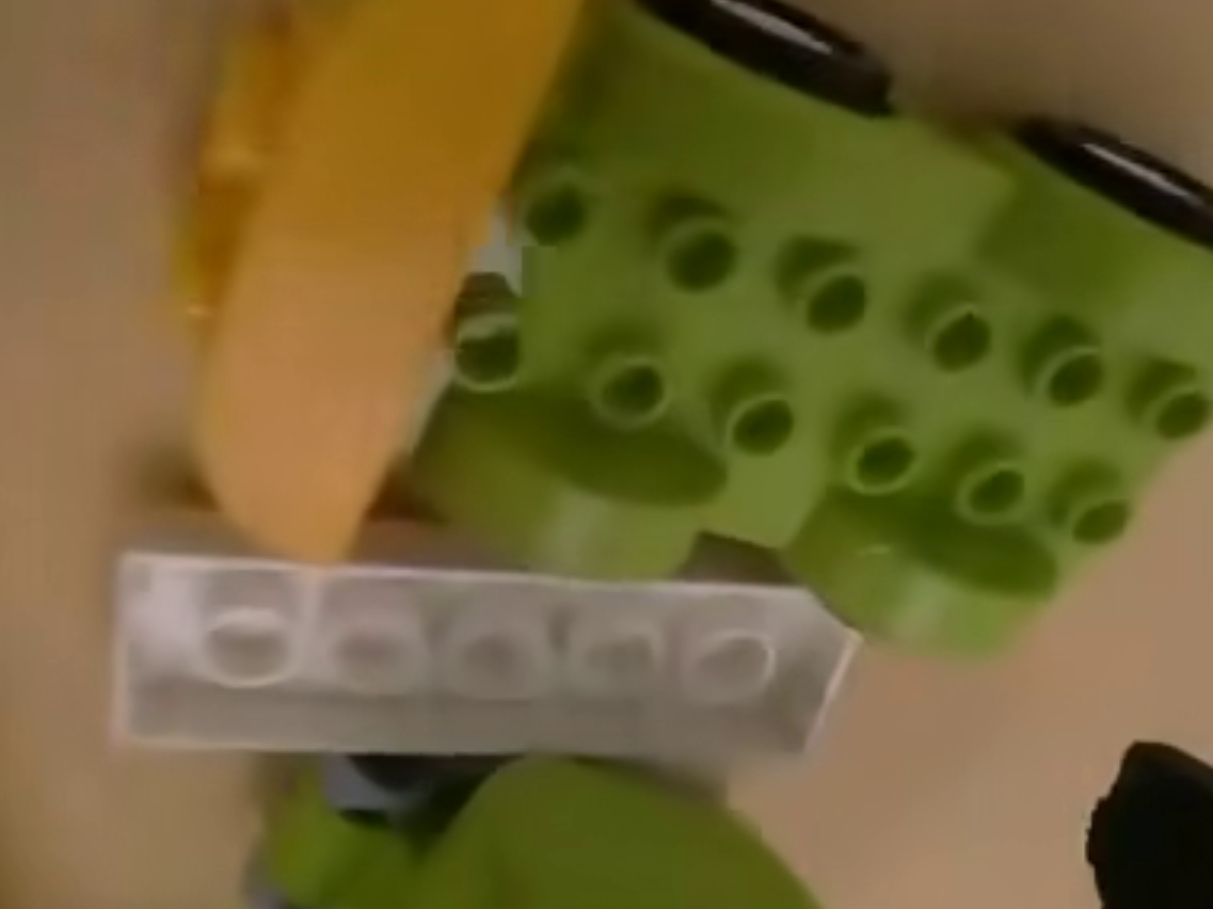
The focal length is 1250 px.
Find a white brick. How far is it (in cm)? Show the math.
Position in the image: (472, 654)
Edge pixels: (114, 646), (840, 682)
Apparent size = √((840 - 114)² + (682 - 646)²) = 727 px
Actual size ≈ 9.8 cm
Distance from the camera = focal length · actual size / apparent size = 1250 · 9.8 / 727 = 16.9 cm
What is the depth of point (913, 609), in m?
0.146
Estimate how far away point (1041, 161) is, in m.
0.132
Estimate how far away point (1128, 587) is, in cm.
19.7
